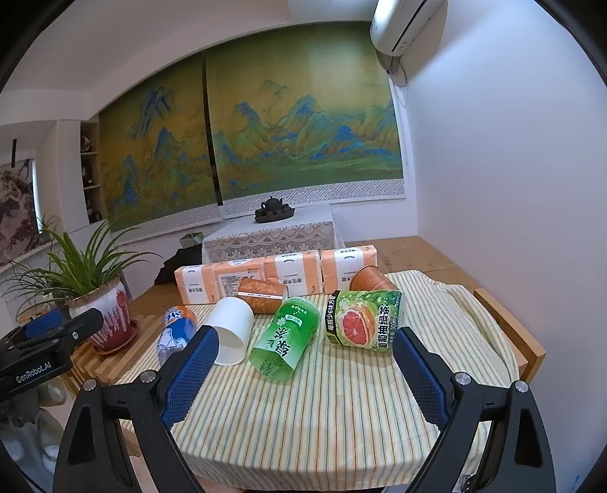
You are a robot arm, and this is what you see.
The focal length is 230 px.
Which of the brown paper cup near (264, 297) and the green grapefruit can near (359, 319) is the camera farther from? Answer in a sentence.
For the brown paper cup near (264, 297) versus the green grapefruit can near (359, 319), the deeper object is the brown paper cup.
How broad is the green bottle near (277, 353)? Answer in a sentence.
For the green bottle near (277, 353), the width is 5.6cm.
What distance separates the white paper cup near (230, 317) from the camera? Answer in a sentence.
In camera coordinates, the white paper cup near (230, 317) has a depth of 31.7cm.
